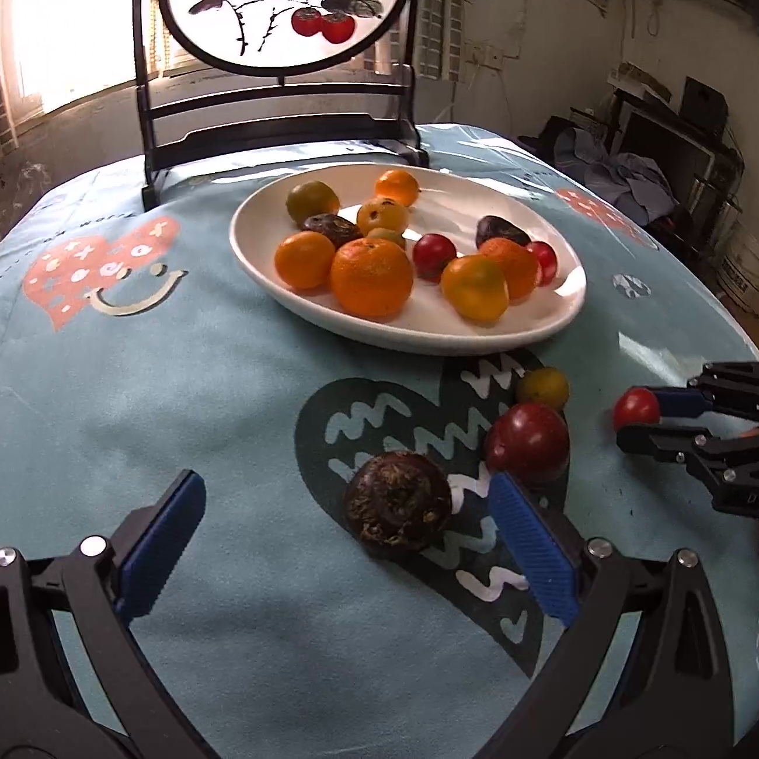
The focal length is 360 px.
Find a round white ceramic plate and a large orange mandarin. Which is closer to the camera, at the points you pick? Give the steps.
Round white ceramic plate: pixel (451, 206), depth ≈ 31.2 cm
Large orange mandarin: pixel (369, 275), depth ≈ 17.8 cm
Comparison: 17.8 < 31.2
Closer: large orange mandarin
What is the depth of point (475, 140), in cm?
52.7
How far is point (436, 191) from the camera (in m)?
0.316
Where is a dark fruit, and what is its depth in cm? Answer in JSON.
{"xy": [399, 499], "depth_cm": 12.4}
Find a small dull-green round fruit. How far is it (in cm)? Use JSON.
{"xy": [545, 386], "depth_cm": 15.9}
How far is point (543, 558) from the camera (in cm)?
7.1
